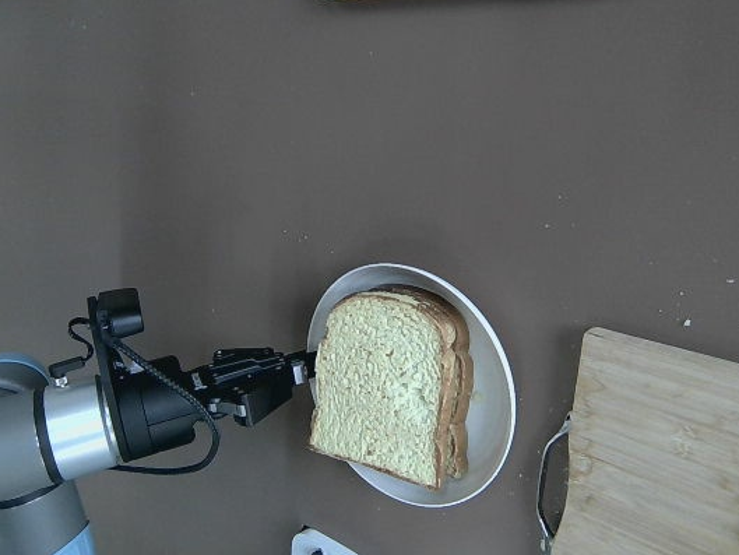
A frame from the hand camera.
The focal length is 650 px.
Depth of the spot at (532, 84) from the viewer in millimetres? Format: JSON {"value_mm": 440}
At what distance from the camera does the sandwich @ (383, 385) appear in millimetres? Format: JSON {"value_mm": 503}
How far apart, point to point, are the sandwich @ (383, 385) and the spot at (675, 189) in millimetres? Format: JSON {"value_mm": 250}
